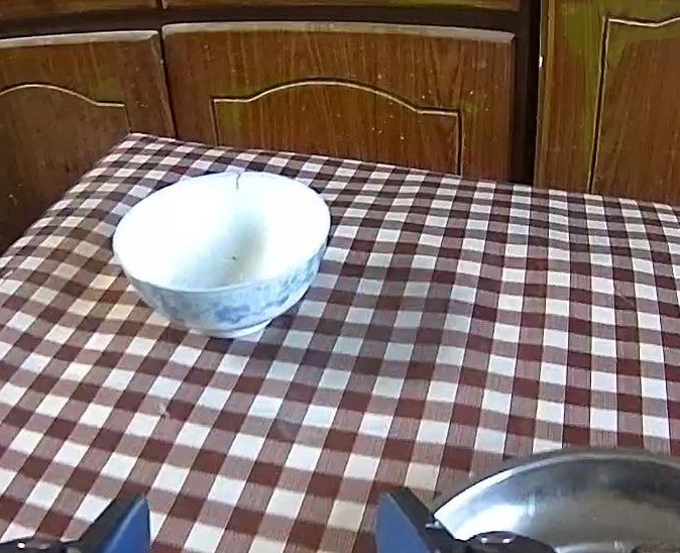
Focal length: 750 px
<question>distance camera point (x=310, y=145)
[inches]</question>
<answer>Its depth is about 30.2 inches.</answer>
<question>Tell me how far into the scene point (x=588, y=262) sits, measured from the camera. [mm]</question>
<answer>Around 493 millimeters.</answer>
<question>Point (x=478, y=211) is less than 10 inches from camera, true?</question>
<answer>Nope.</answer>
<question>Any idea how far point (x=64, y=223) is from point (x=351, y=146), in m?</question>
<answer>0.308 meters</answer>
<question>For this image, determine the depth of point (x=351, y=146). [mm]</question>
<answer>It's 749 millimeters away.</answer>
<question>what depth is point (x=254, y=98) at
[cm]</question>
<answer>About 75.2 centimeters from the camera.</answer>
